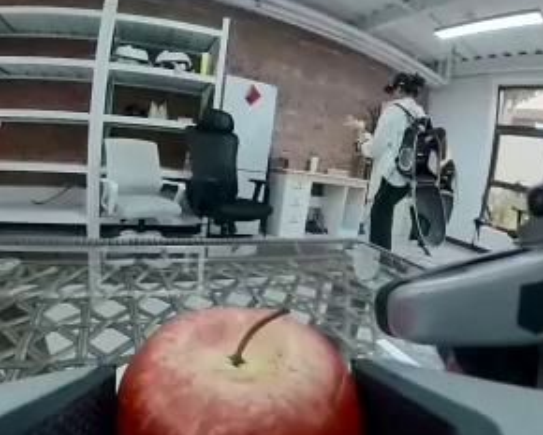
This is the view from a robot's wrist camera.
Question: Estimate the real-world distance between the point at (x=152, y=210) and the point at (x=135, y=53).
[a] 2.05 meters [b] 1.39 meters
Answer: b

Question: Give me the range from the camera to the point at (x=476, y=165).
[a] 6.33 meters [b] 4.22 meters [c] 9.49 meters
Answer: b

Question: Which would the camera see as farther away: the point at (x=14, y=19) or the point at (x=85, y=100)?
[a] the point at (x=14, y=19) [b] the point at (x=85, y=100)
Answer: b

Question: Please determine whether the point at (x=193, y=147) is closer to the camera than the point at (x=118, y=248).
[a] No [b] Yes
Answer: a

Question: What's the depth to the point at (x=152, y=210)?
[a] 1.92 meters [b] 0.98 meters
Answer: a

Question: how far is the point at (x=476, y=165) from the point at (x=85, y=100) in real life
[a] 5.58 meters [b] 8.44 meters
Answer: a

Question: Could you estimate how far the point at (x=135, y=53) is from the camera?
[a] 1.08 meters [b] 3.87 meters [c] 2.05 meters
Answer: c

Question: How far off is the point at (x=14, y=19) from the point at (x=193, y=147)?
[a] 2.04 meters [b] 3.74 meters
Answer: a

